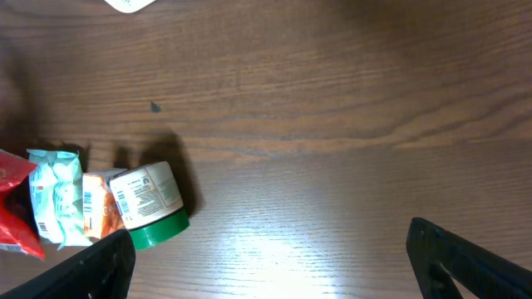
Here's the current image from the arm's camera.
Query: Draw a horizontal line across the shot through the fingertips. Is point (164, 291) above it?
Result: No.
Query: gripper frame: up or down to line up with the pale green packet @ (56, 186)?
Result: You'd move down.
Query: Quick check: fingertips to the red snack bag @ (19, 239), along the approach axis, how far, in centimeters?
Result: 18 cm forward.
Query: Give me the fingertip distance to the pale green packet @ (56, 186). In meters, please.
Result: 0.36 m, roughly.
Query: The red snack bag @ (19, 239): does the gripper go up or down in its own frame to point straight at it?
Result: Shift down.
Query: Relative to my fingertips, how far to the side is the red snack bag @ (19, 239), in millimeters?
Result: Best guess: 308 mm to the left.
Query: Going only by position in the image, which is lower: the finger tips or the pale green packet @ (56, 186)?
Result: The finger tips are lower in the image.
